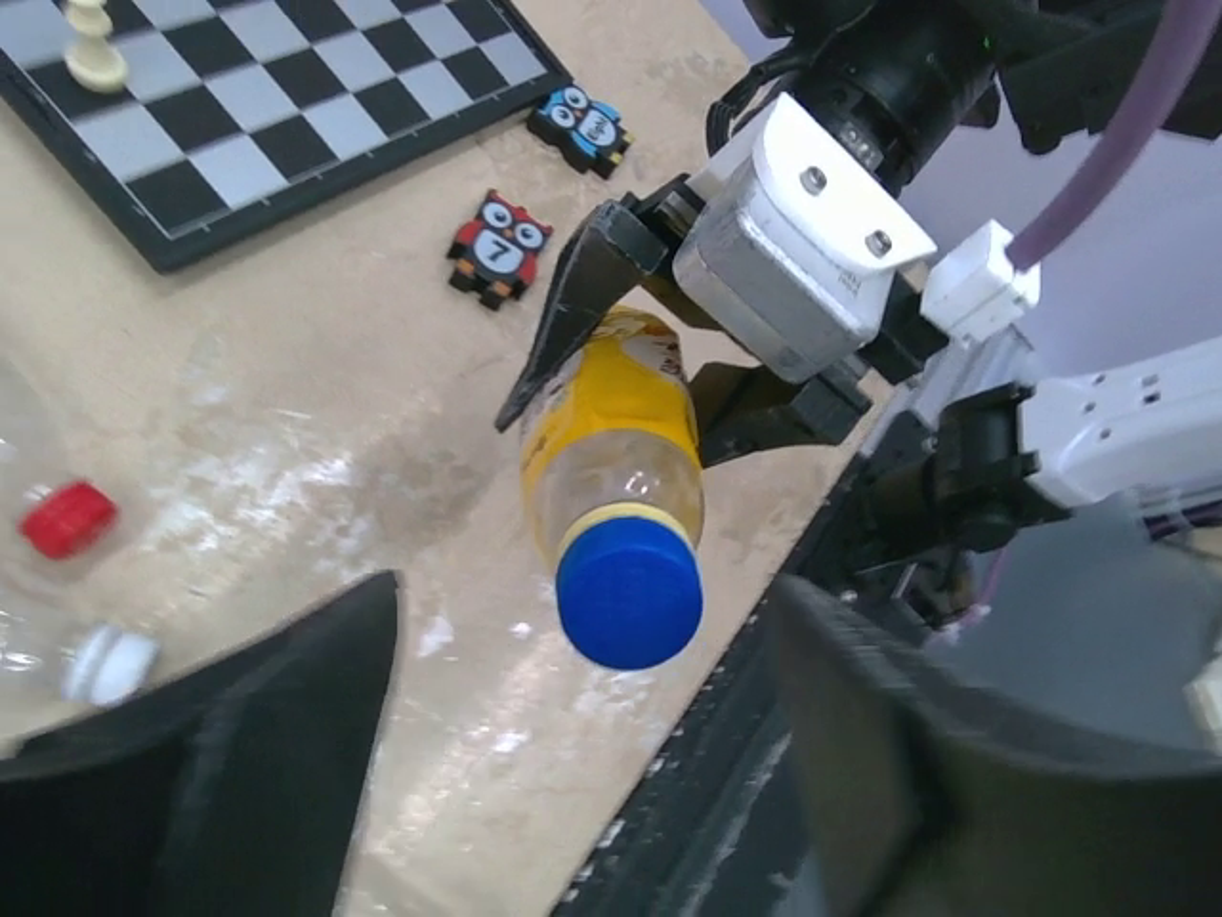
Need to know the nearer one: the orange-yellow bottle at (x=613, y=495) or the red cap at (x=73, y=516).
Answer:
The orange-yellow bottle
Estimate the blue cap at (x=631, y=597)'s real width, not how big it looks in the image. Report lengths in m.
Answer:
0.030 m
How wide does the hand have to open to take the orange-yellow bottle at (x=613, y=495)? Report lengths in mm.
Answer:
49 mm
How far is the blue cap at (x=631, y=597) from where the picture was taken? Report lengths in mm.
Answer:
153 mm
